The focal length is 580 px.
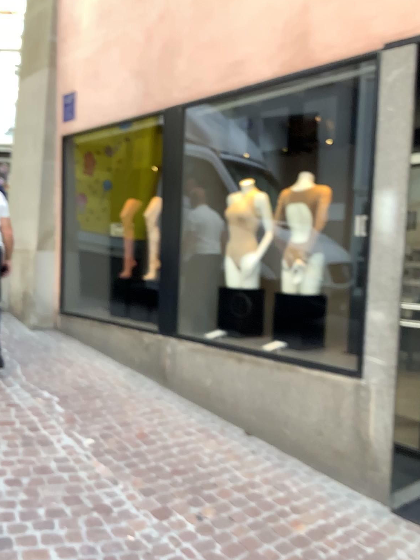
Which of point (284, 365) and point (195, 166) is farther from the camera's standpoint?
point (195, 166)

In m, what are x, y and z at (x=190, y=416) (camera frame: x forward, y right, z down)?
(4.16, -0.14, 0.98)

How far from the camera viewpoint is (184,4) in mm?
4535

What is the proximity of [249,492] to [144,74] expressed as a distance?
137 inches

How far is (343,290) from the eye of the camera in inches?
171

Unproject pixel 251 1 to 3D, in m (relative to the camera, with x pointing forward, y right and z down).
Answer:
(3.98, 0.28, -1.86)

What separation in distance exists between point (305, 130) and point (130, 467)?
9.16ft

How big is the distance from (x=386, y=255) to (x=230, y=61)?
188 cm

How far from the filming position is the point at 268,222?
4.67 meters

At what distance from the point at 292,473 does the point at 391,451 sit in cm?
84

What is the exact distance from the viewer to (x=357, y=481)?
3280mm

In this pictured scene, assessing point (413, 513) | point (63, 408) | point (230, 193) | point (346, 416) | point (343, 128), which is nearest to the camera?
point (413, 513)

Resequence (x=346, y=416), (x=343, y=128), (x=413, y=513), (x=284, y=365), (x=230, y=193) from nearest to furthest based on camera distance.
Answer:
(x=413, y=513) < (x=346, y=416) < (x=284, y=365) < (x=343, y=128) < (x=230, y=193)

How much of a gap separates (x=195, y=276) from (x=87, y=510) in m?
2.41

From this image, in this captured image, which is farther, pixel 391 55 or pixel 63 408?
pixel 63 408

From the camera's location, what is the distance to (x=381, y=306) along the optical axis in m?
3.20

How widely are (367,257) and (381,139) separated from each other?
26.3 inches

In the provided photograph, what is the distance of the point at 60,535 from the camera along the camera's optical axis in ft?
8.34

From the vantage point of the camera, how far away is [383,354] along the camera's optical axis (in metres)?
3.23

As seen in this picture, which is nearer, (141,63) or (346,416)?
(346,416)

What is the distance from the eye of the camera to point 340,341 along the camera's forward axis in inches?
174

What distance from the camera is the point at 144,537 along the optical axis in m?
2.61

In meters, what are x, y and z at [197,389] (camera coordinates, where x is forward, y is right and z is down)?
(4.40, -0.09, 0.84)
